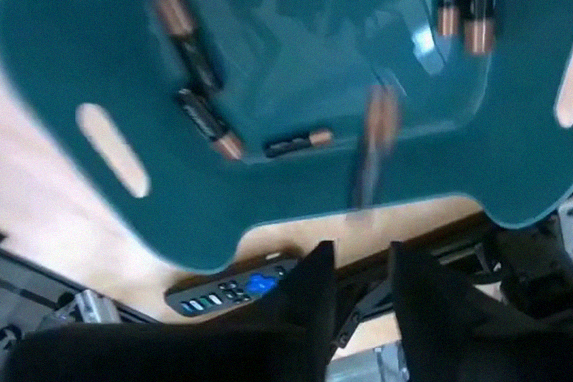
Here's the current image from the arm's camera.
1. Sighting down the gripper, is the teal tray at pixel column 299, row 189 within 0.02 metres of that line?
no
